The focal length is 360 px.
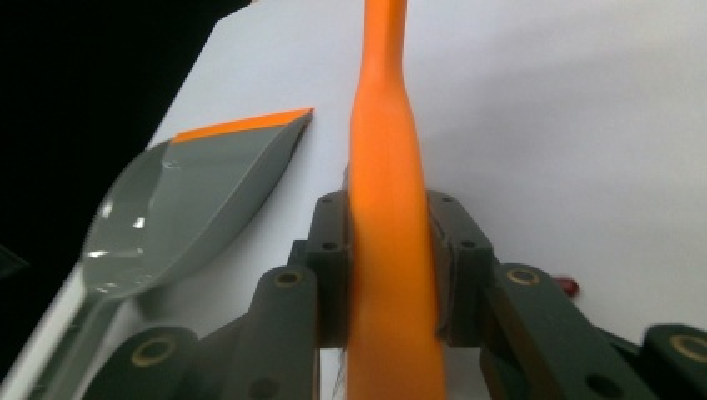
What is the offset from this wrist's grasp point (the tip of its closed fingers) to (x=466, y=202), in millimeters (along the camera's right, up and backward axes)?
(38, 5, -36)

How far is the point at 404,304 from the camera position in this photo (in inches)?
3.12

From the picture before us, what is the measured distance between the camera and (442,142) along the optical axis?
16.9 cm

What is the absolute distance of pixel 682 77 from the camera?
4.87 inches

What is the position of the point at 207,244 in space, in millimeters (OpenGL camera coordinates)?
(-83, -26, -206)

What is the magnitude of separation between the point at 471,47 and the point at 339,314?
16.3 centimetres

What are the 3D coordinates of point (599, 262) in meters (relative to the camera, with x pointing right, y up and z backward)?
(0.078, -0.020, -0.113)

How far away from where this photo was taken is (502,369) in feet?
0.212

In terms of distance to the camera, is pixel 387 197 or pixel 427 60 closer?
pixel 387 197

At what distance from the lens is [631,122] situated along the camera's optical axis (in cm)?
12.6

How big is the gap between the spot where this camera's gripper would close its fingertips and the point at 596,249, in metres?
0.070

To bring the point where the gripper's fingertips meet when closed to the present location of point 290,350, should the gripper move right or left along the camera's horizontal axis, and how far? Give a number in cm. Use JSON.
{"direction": "left", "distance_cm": 1.8}

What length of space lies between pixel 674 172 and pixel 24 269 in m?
0.304

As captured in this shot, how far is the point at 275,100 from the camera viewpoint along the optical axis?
0.903 ft

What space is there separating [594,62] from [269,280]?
152mm

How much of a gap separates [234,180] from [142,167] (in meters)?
0.125

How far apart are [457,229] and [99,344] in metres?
0.228

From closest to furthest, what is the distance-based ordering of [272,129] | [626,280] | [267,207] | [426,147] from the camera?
1. [626,280]
2. [426,147]
3. [267,207]
4. [272,129]

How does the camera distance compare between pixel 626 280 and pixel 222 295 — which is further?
pixel 222 295

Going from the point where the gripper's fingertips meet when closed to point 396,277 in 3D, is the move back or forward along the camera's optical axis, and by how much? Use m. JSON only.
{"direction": "back", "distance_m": 0.031}

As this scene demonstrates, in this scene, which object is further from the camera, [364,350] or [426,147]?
[426,147]

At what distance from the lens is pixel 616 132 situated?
0.128 metres

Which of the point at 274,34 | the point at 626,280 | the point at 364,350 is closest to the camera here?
the point at 364,350

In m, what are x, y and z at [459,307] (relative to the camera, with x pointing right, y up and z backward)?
(0.022, -0.023, -0.076)

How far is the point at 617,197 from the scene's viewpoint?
11.8cm

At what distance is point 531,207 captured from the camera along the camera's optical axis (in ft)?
0.435

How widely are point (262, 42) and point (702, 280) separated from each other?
34.6 centimetres
